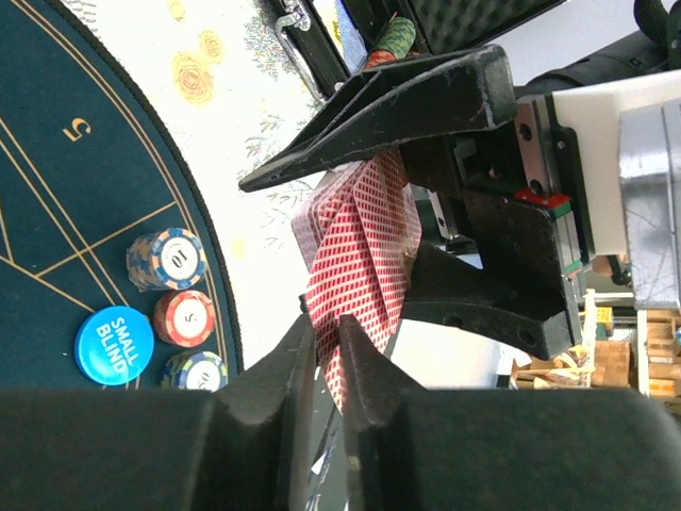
Question: camera-to-pixel (126,45) minus camera-to-pixel (66,198)? (Unit: cm)
Answer: 4.4 centimetres

Question: How far back from the lens is pixel (140,168)? (Unit: cm)
Answer: 31.7 centimetres

Question: How far from the camera would you say pixel (114,102) is? (Unit: cm)
Answer: 30.5 centimetres

